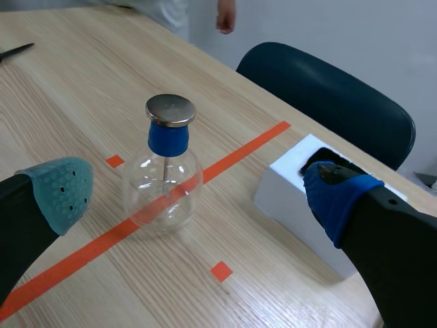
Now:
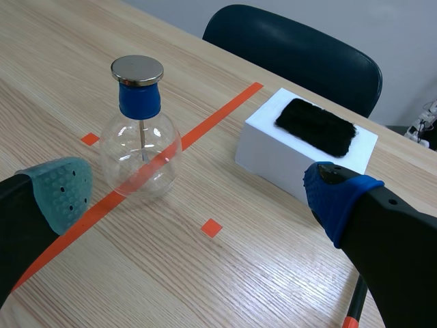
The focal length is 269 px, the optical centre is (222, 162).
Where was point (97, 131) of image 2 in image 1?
[123, 154]
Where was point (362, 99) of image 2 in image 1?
[393, 149]
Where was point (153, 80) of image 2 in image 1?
[185, 123]
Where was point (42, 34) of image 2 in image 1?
[88, 53]
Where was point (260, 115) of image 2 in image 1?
[285, 161]
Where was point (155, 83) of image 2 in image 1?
[186, 125]
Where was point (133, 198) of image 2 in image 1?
[147, 229]
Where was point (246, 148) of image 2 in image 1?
[267, 192]
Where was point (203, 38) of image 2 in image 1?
[237, 70]
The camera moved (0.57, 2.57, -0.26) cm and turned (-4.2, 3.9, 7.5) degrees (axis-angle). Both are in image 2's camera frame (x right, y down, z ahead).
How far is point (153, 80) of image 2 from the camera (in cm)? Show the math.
In image 1: (185, 123)
Lens distortion: small
With the camera's turn undone = (185, 123) rotated by (4.2, -3.9, -7.5) degrees = (159, 109)
Parallax in y = 109 - 80 = 29 px
Pixels from centre = 109 - 162 = -53 px
Depth = (focal length * move down - pixels from centre * move ahead) / parallax = (269 * 2.57 - (-53) * (-0.26)) / 29 = (691.33 - 13.78) / 29 = 677.55 / 29 = 23.4 cm
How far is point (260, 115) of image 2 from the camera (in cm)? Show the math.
In image 1: (285, 161)
Lens distortion: small
With the camera's turn undone = (285, 161) rotated by (4.2, -3.9, -7.5) degrees = (264, 134)
Parallax in y = 134 - 115 = 19 px
Pixels from centre = 134 - 162 = -28 px
Depth = (focal length * move down - pixels from centre * move ahead) / parallax = (269 * 2.57 - (-28) * (-0.26)) / 19 = (691.33 - 7.28) / 19 = 684.05 / 19 = 36.0 cm
